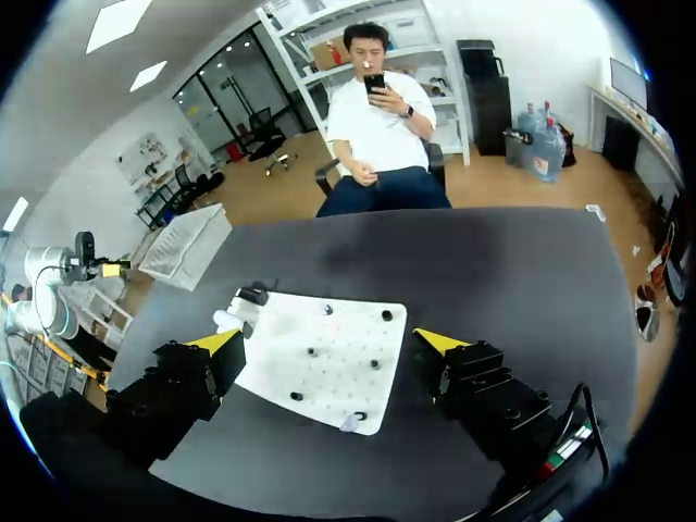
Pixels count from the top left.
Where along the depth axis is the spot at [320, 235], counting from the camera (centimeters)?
42.7 centimeters
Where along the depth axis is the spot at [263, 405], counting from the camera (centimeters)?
24.3 centimeters
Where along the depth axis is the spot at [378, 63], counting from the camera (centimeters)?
74.6 centimeters
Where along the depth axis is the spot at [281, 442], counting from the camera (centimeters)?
20.2 centimeters
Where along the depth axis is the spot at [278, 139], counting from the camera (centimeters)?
259.1 centimeters
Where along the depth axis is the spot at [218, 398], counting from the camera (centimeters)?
6.6 centimeters
